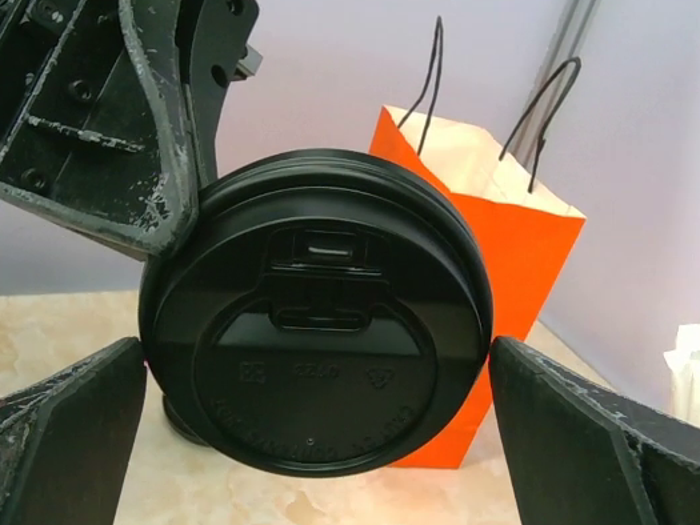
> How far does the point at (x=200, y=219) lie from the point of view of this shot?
12.7 centimeters
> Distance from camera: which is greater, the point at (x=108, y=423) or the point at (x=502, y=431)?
The point at (x=502, y=431)
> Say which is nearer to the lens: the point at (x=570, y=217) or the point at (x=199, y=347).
The point at (x=199, y=347)
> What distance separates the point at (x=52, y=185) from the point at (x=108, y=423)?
5.8 centimeters
